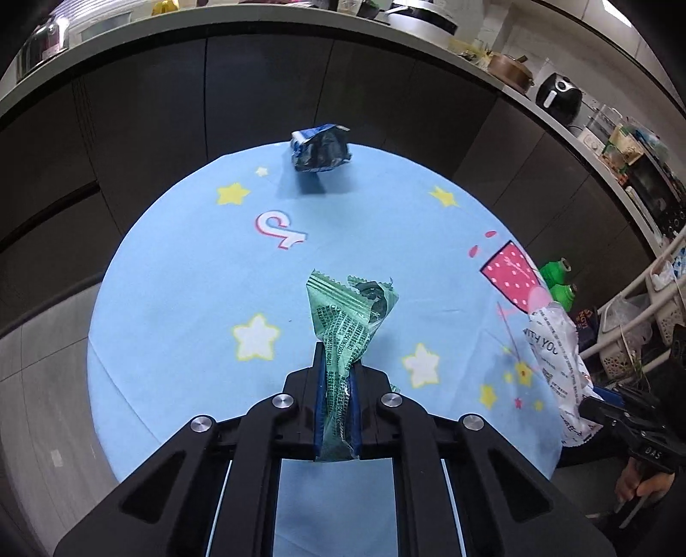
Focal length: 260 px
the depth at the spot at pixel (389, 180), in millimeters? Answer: 343
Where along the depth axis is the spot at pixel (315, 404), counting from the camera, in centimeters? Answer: 7.9
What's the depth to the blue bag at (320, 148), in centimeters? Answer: 25.2
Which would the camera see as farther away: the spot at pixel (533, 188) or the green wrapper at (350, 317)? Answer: spot at pixel (533, 188)
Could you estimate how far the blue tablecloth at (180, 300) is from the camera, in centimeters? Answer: 19.1
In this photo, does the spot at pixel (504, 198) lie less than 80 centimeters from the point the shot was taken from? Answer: No
